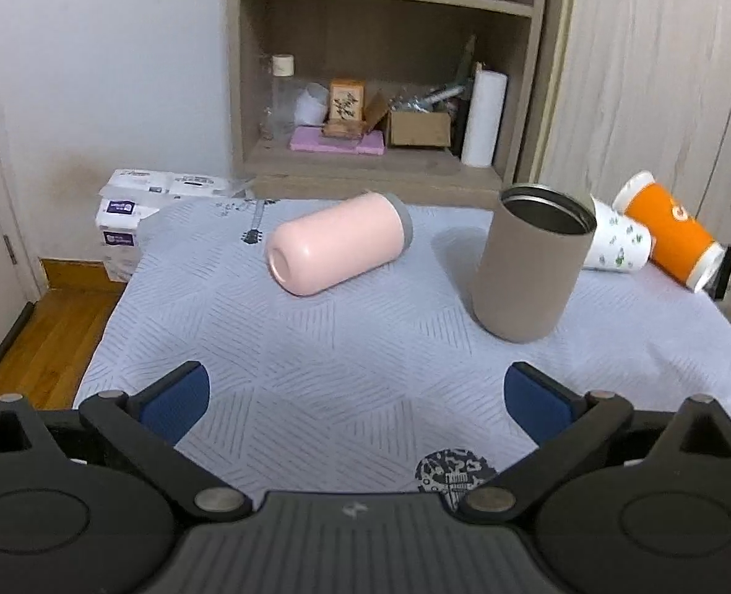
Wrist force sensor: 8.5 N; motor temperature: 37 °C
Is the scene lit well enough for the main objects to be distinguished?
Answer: Yes, the lighting is adequate and the main objects are clearly distinguishable.
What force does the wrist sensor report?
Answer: 8.5 N
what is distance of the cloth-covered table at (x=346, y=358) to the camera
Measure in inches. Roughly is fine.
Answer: 12in
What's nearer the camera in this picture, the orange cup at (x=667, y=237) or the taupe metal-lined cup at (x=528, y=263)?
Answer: the taupe metal-lined cup
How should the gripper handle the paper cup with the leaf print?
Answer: It should be grasped gently, as excessive force could crush its thin wall.
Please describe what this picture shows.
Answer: A gripper with two dark-padded fingers faces a surface covered with a pale patterned cloth, on which a pink cup lies on its side, a taupe cup stands, and paper cups lie at the right, with a wooden shelf unit behind.
